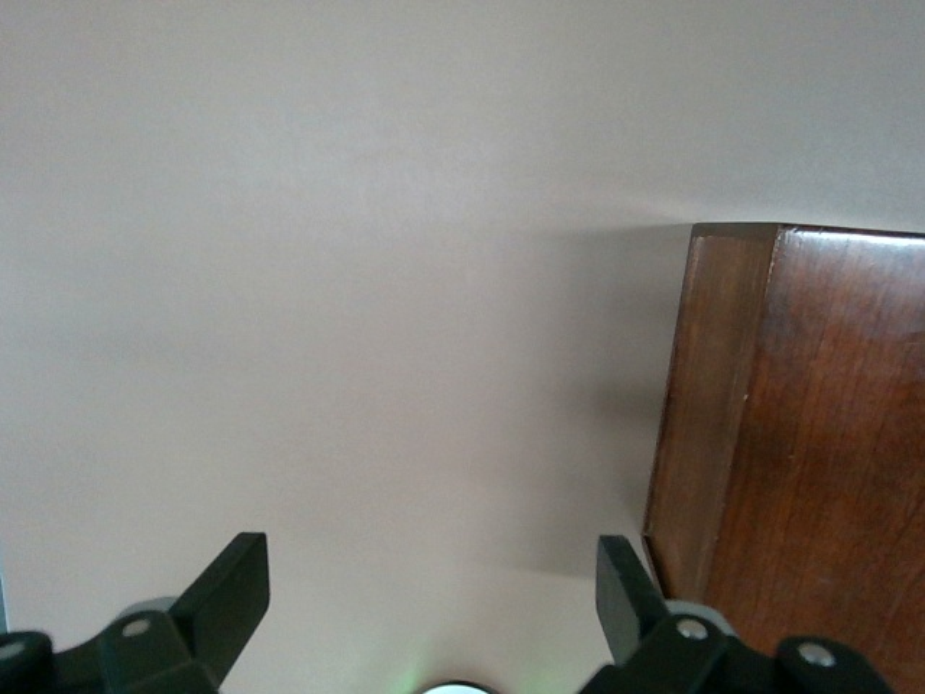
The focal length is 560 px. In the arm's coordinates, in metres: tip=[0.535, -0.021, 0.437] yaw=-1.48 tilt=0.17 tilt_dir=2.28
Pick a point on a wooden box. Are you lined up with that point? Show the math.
Wooden box: pixel (785, 519)
Where the gripper would land: (515, 334)
Offset right in the picture ~ 0.198 m
Offset up in the picture ~ -0.096 m
Picture right, in the arm's axes = (cos(yaw), sin(yaw)) = (cos(-1.48), sin(-1.48)) = (0.091, -0.996)
Picture up, in the arm's axes = (-sin(yaw), cos(yaw)) = (0.996, 0.091)
Move = offset right * picture right + offset up * picture up = 0.198 * (0.091, -0.996) + (-0.096) * (0.996, 0.091) = (-0.078, -0.206) m
New position = tip + move = (0.535, -0.021) + (-0.078, -0.206) = (0.457, -0.227) m
Length of the move = sqrt((-0.078)**2 + (-0.206)**2) = 0.220 m
Lined up (within 0.02 m)? 0.220 >= 0.02, so no
